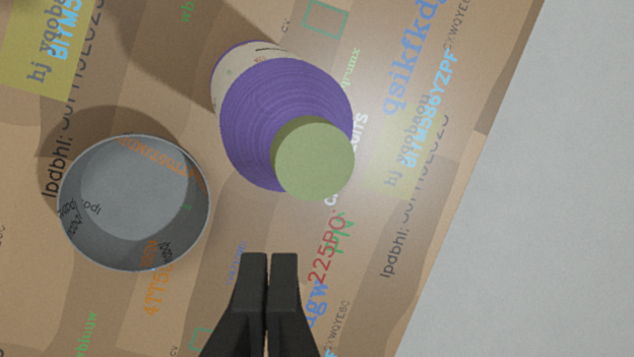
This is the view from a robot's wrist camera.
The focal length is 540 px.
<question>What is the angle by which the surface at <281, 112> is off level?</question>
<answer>~63°</answer>
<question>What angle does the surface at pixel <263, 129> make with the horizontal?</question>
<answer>~63°</answer>
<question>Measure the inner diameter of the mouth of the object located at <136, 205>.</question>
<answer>~8.6 cm</answer>
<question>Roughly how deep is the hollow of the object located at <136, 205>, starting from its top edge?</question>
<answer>~2.9 cm</answer>
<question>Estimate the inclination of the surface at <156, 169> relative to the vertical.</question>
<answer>~90°</answer>
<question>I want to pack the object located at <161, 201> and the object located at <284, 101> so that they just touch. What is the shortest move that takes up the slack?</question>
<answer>~2.6 cm</answer>
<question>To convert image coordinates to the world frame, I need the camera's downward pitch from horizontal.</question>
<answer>~67°</answer>
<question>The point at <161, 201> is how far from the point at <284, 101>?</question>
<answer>~17.3 cm</answer>
